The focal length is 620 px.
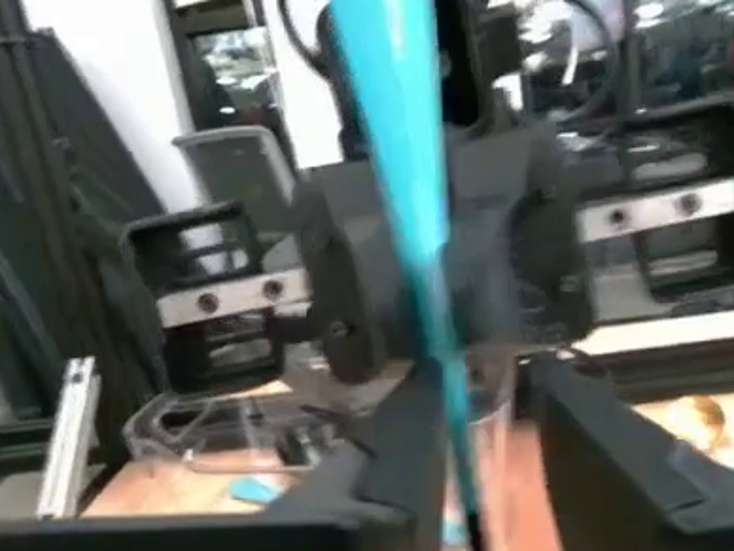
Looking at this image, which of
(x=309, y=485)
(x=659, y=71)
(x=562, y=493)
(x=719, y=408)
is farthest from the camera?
(x=659, y=71)

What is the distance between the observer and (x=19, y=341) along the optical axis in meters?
2.603

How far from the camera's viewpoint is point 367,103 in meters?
0.130

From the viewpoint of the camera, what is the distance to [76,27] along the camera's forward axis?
3.033 meters

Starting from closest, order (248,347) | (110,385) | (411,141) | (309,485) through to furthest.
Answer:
(309,485) < (411,141) < (248,347) < (110,385)

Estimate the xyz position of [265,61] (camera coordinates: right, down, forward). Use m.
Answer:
(-0.516, -1.119, 3.293)

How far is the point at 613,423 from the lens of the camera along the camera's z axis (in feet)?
0.249

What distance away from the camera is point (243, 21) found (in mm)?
3259

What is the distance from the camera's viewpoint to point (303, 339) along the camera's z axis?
19.5 centimetres

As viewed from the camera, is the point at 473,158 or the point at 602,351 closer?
the point at 473,158

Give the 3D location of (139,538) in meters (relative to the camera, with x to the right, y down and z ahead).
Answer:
(-0.012, 0.015, 0.035)

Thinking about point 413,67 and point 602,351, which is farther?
point 602,351

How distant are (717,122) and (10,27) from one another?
54.1 centimetres

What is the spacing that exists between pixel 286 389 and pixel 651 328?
393 millimetres

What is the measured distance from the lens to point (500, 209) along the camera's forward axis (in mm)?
152

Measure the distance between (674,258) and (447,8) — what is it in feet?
0.338

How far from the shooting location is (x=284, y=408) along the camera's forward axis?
569 mm

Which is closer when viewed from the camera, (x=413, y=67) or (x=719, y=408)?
(x=413, y=67)

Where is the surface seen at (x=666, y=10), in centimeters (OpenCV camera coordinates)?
(151.3, -134.2, 290.8)

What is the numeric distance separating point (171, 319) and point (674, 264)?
0.512 ft

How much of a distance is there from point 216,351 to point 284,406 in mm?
378

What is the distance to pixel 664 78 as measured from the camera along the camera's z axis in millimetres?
3007

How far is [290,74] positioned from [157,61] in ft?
2.300
